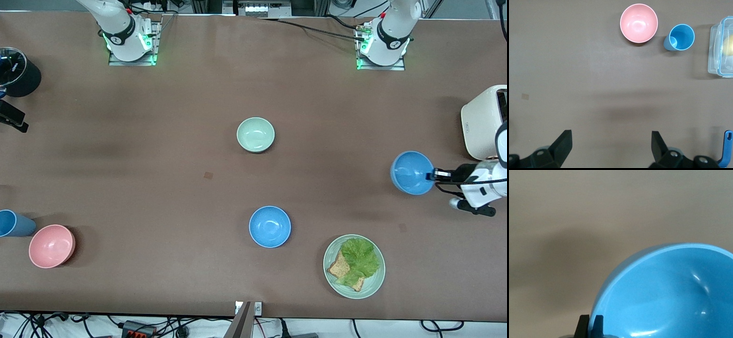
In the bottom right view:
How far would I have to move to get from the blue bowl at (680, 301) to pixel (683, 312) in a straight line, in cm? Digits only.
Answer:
1
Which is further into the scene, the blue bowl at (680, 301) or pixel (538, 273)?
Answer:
pixel (538, 273)
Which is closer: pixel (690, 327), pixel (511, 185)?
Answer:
pixel (690, 327)
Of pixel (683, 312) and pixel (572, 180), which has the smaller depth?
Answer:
pixel (683, 312)
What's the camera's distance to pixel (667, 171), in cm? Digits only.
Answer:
31
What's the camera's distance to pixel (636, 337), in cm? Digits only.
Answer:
19
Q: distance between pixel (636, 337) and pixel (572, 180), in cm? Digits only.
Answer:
21
